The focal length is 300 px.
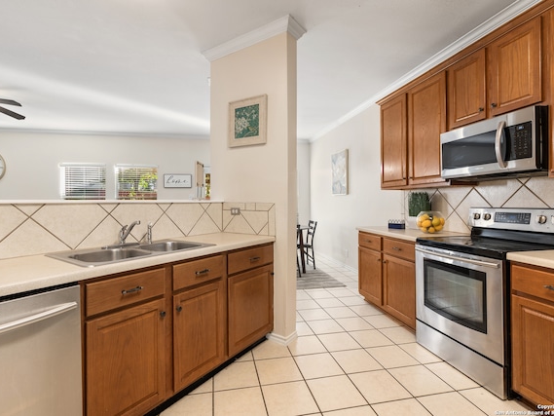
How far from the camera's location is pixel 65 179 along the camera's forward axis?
19.6 feet

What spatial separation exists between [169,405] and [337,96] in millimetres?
3930

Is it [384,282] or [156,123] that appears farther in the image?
[156,123]

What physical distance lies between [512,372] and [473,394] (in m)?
0.26

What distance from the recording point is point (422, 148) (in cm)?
288

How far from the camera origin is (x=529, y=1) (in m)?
2.13

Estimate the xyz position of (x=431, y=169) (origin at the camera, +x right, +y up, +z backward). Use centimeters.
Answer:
(141, 36, -278)

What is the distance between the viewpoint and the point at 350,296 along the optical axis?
3.66 m

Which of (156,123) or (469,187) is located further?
(156,123)

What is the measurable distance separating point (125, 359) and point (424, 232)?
2.62 meters

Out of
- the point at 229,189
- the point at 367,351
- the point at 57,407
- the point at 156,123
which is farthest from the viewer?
the point at 156,123

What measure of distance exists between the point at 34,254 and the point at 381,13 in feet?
9.35

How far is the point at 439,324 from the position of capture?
222cm

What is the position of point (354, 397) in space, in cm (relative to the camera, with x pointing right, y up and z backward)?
(46, -112, -179)

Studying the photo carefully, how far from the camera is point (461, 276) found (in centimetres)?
204

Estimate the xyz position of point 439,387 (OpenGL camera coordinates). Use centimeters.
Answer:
(101, -111, -189)

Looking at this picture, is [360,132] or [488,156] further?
[360,132]

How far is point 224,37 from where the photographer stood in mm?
2645

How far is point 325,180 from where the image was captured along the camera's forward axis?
6.03 metres

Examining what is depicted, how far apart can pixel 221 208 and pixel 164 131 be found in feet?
13.9

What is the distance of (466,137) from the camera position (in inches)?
92.9

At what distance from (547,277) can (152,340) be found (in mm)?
2029

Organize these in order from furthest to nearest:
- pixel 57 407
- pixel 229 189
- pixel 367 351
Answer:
pixel 229 189, pixel 367 351, pixel 57 407
